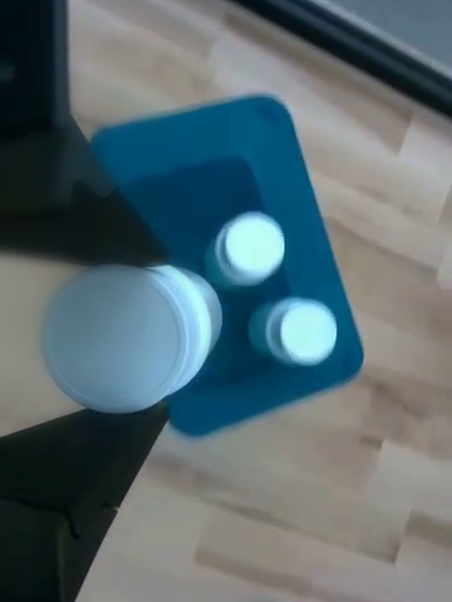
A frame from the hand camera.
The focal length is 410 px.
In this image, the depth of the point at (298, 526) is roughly 0.308 m.
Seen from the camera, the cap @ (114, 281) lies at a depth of 0.093 m.
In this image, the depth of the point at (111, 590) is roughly 0.281 m.
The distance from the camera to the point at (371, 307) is 0.327 m.
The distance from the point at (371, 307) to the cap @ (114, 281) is 0.274 m.
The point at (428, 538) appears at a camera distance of 0.328 m.
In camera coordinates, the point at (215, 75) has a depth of 0.311 m.
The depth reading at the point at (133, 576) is 0.285 m.
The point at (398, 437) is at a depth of 0.327 m.
